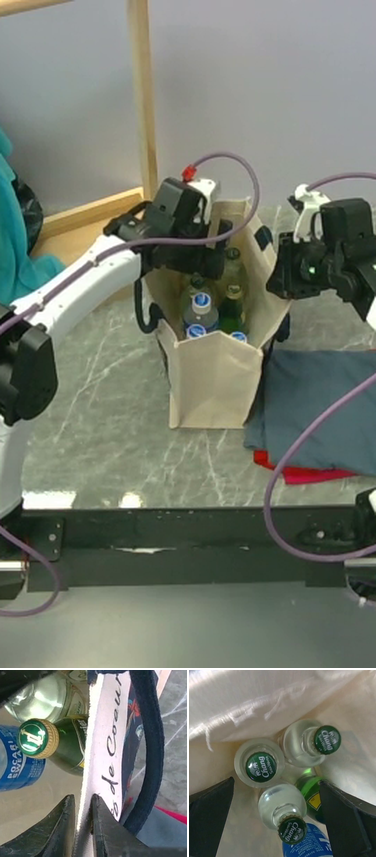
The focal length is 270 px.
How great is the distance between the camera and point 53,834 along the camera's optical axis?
90mm

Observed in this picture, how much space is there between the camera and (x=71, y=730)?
0.762 feet

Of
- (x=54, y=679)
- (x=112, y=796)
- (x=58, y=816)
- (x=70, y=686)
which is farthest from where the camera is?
(x=70, y=686)

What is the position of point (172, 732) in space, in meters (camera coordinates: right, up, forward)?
(0.098, 0.038, 0.339)

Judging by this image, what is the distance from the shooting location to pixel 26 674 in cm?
18.7

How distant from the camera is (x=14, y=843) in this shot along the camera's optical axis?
8.2cm

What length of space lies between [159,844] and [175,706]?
0.168 m

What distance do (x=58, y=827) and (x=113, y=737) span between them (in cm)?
6.0

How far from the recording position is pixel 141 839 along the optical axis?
30.4 cm

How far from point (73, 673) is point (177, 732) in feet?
0.481

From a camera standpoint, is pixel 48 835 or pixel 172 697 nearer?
pixel 48 835

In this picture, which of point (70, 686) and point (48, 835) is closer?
point (48, 835)

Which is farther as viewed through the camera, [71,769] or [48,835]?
[71,769]

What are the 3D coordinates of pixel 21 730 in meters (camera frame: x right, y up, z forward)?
(-0.051, 0.023, 0.189)

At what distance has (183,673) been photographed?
334 millimetres

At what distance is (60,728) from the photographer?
22.9 centimetres

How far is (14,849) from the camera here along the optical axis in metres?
0.074

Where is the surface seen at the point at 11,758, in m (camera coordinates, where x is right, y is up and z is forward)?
(-0.069, 0.004, 0.228)

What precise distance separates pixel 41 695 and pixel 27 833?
0.184m

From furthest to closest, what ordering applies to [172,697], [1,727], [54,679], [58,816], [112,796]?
[172,697] → [54,679] → [1,727] → [112,796] → [58,816]

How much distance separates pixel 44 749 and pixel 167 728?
203mm

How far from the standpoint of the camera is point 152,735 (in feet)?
0.521

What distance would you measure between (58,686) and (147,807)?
14.8 cm
